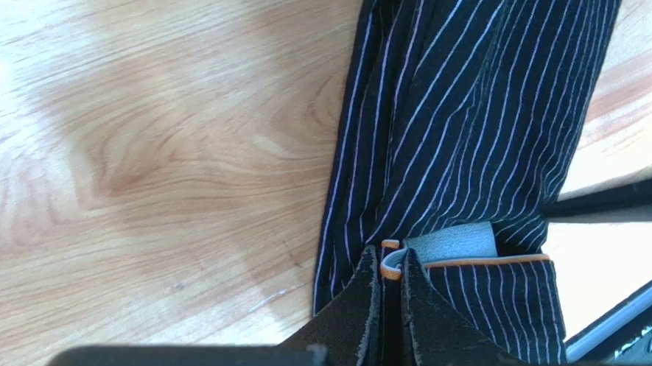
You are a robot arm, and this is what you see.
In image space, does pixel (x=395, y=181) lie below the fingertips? no
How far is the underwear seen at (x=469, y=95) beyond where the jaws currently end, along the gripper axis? around 0.033 m
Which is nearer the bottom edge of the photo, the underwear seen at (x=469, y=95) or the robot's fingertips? the robot's fingertips
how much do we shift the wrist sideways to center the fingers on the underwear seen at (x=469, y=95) right: 0.022 m
